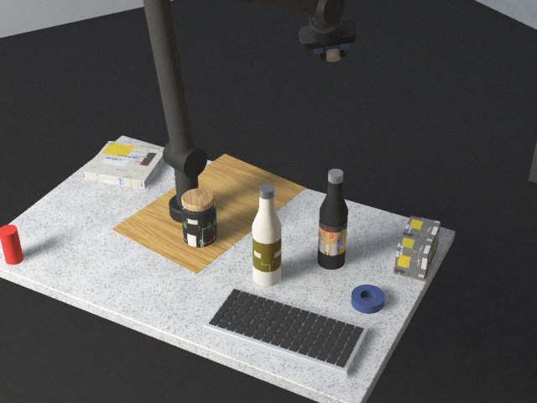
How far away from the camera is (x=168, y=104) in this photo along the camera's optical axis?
1.730 meters

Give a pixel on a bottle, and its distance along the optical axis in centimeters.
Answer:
[333, 224], 170.1 centimeters

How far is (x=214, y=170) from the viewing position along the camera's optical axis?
2.087 metres

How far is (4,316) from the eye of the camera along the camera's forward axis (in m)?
2.578

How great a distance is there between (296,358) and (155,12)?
2.354ft

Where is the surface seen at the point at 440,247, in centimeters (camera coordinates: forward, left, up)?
(183.5, -38.3, -10.2)

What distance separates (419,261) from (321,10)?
0.572 metres

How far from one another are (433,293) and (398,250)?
3.272 feet

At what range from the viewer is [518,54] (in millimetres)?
4105

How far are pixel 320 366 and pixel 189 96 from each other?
7.893 feet

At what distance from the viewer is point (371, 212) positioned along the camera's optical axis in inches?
76.43

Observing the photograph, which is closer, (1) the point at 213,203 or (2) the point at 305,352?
(2) the point at 305,352

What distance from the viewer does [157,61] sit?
5.478 feet

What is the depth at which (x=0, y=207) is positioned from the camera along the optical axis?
10.018 ft

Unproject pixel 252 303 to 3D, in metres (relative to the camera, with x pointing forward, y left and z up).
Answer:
(1.661, 0.033, -0.206)

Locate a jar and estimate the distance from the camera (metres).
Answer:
[199, 217], 1.779 metres

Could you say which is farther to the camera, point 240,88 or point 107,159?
point 240,88

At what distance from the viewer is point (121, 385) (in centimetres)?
234.7

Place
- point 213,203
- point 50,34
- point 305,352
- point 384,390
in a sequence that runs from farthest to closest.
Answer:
1. point 50,34
2. point 384,390
3. point 213,203
4. point 305,352
